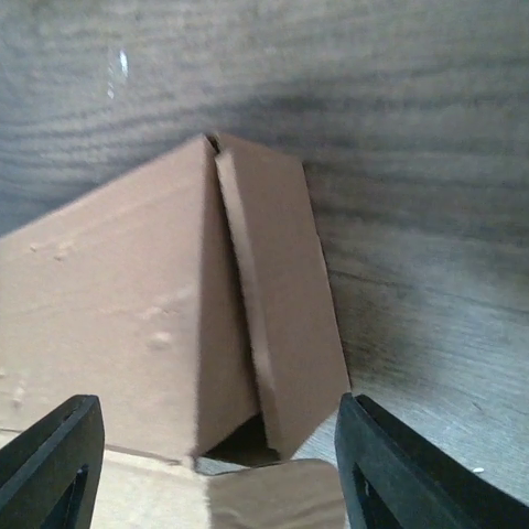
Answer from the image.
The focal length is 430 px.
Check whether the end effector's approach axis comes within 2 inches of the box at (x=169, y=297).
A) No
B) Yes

B) Yes

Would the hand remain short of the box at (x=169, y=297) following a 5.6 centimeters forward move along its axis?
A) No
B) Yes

A) No

